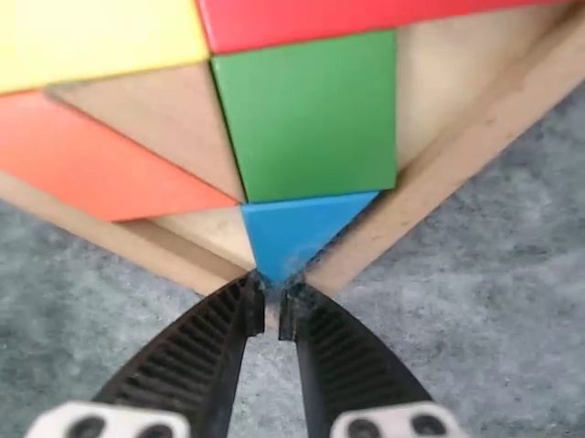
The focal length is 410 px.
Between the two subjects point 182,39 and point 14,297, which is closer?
point 182,39

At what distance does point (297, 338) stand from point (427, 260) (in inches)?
1.73

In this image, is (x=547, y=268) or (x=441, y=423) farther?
(x=547, y=268)

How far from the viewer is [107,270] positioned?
132 mm

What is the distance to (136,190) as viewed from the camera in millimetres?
112

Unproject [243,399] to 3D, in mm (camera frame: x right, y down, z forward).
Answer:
(-17, 73, 164)

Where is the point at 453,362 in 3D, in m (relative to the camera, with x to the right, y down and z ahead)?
(0.058, 0.051, 0.144)

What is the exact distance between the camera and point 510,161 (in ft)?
0.33

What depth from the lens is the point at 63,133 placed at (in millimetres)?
103

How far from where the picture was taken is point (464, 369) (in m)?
0.15

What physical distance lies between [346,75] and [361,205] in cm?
3.5

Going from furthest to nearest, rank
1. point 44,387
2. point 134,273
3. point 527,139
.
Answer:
point 44,387
point 134,273
point 527,139

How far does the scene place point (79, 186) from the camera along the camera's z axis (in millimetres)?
112

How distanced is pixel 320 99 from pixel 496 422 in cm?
15.2

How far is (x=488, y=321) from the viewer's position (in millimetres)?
132

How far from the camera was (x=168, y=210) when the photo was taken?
0.12 m

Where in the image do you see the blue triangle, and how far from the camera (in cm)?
[294, 228], 11.5 cm

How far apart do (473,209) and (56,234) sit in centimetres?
12.0
